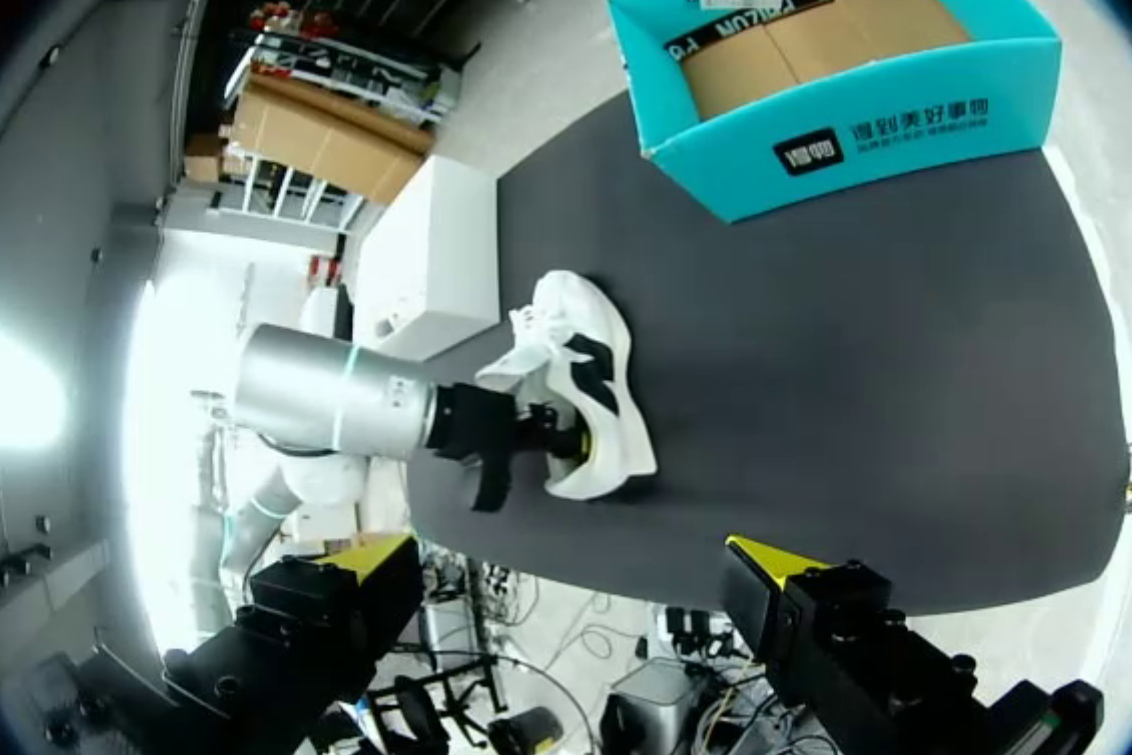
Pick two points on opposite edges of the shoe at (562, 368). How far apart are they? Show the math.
True size ≈ 23.3 cm
Edges: (523, 307), (632, 478)
Size in the image = √((632 − 523)² + (478 − 307)²) = 203 px
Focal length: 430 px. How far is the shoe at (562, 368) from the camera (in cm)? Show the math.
Distance = focal length × true size / size in the image = 430 × 23.3 / 203 = 49.4 cm
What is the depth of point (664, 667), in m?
1.070
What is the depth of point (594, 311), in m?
0.474
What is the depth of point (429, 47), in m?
2.781
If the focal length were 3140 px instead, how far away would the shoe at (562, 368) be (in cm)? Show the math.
Distance = focal length × true size / size in the image = 3140 × 23.3 / 203 = 360.4 cm
